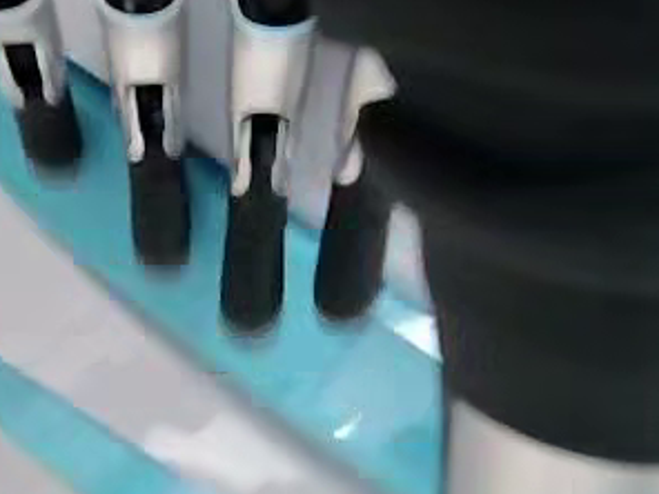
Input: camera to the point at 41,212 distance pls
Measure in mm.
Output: about 197 millimeters
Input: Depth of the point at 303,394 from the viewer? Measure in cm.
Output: about 20.5 centimeters
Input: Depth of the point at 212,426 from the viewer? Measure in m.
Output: about 0.228 meters
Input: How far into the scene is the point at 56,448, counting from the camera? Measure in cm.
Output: about 26.8 centimeters
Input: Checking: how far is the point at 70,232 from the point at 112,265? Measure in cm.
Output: about 1.6 centimeters
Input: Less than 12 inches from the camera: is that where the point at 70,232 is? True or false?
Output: true
